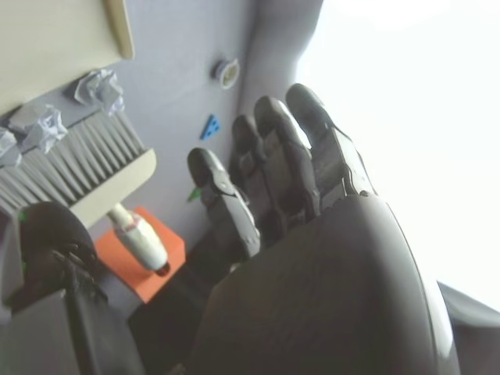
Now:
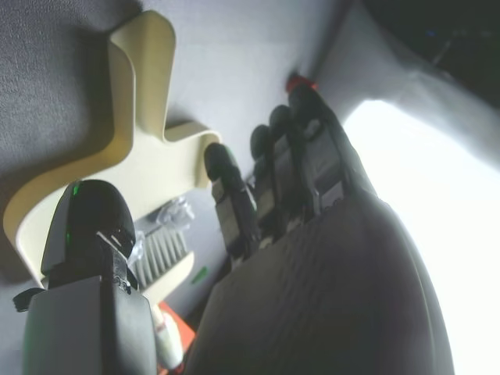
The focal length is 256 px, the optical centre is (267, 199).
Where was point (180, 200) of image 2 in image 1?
[102, 73]
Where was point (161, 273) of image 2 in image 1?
[115, 169]
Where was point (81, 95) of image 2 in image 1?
out of view
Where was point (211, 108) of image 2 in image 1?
out of view
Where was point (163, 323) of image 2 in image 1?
[133, 224]
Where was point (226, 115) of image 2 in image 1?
out of view
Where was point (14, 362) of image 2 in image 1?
out of view
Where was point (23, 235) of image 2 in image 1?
out of view
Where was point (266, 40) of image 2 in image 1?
out of view
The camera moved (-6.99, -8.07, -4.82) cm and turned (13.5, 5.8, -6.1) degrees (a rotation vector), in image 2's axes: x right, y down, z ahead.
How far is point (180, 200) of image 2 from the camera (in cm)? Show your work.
Same point in image 1: (102, 73)
Lens distortion: small
Without the rotation = (102, 73) rotated by (-13.5, -5.8, 6.1) degrees = (92, 118)
Parallax in x = 92 - 180 = -88 px
Pixels from centre = 92 - 267 = -175 px
Depth = (focal length * move right - pixels from centre * move ahead) / parallax = (256 * (-6.99) - (-175) * (-4.82)) / (-88) = (-1789.44 - 843.5) / (-88) = -2632.94 / (-88) = 29.9 cm
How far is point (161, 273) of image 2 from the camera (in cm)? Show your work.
Same point in image 1: (115, 169)
Lens distortion: small
Without the rotation = (115, 169) rotated by (-13.5, -5.8, 6.1) degrees = (80, 211)
Parallax in x = 80 - 161 = -81 px
Pixels from centre = 80 - 267 = -187 px
Depth = (focal length * move right - pixels from centre * move ahead) / parallax = (256 * (-6.99) - (-187) * (-4.82)) / (-81) = (-1789.44 - 901.34) / (-81) = -2690.78 / (-81) = 33.2 cm
